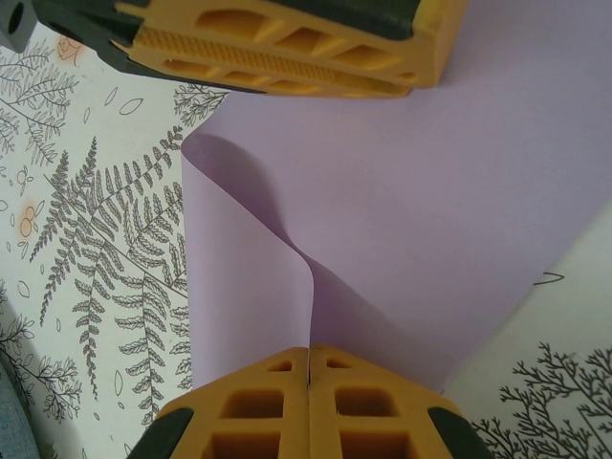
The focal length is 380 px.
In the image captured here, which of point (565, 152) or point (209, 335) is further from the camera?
point (209, 335)

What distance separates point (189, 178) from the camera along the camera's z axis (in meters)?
0.12

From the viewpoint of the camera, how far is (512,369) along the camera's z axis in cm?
7.7

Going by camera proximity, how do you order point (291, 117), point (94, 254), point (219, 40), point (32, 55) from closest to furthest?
point (219, 40), point (291, 117), point (94, 254), point (32, 55)

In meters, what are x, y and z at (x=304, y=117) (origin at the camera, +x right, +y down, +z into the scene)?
(-0.001, -0.031, 0.104)

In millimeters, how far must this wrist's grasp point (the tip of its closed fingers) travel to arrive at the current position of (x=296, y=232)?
34

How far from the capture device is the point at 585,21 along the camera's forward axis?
7.8cm

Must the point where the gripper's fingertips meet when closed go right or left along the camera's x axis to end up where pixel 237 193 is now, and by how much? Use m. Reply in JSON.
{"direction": "left", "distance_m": 0.021}

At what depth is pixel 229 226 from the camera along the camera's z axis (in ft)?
0.36

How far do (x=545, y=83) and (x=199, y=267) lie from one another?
10.0 centimetres

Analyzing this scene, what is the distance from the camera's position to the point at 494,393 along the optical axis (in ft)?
0.26

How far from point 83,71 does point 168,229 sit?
87mm

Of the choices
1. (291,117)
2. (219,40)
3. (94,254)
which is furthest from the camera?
(94,254)

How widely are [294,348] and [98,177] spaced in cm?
10.7

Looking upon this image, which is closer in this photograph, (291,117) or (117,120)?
(291,117)

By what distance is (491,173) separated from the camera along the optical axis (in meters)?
0.08

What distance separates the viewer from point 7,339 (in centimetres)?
16.2

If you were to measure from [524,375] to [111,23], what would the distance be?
10.1 centimetres

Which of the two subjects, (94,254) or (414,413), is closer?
(414,413)

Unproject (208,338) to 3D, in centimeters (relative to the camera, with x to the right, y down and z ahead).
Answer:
(-2.9, 3.2, 11.1)

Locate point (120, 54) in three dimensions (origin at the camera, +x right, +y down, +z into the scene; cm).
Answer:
(-3.6, -3.4, 7.2)

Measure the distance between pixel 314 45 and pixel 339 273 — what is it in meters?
0.05

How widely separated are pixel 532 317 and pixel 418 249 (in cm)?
2.7

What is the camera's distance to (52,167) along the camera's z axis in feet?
0.52

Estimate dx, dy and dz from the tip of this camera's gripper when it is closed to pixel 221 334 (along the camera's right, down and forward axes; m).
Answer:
(-0.025, -0.004, 0.015)

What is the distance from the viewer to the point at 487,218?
0.08 meters

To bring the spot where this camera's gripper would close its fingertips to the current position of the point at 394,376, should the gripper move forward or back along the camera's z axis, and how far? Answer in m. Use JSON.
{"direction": "back", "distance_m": 0.018}
